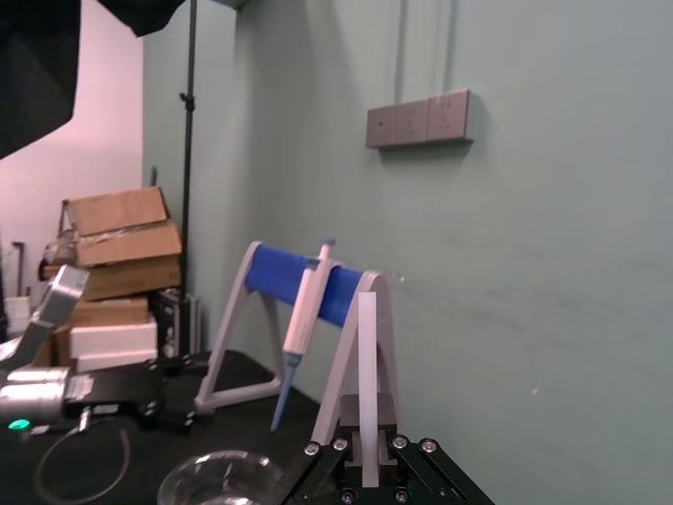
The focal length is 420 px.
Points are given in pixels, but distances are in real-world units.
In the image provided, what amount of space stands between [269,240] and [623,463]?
3.391 feet

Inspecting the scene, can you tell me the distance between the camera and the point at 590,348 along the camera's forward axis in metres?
0.632

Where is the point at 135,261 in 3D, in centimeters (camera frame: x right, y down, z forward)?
(-87.0, 1.0, 174.4)

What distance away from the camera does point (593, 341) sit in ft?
2.059

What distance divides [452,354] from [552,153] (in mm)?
410

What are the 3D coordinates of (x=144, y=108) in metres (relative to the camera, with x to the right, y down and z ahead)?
(-1.124, -0.862, 2.356)

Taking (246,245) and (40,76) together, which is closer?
(40,76)

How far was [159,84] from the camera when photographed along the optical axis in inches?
84.83

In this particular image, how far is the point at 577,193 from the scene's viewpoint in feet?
2.108

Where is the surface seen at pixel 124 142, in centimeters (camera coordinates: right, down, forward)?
(-123.7, -66.8, 235.4)

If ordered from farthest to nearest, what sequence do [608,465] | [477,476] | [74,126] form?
[74,126] → [477,476] → [608,465]

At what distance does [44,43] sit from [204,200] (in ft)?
2.418

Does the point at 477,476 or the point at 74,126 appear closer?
the point at 477,476

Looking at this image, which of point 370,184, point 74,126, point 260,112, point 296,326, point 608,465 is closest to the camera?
point 296,326

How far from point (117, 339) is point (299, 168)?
3.476 ft

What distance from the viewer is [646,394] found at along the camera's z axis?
579 mm

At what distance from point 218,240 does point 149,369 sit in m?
1.177

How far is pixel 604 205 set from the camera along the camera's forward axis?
2.019 feet

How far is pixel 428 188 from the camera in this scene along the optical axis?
85.6cm

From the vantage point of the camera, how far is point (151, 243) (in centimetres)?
175.3

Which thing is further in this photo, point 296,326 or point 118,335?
point 118,335

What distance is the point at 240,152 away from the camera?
1.472 m

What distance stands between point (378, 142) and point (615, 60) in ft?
1.472
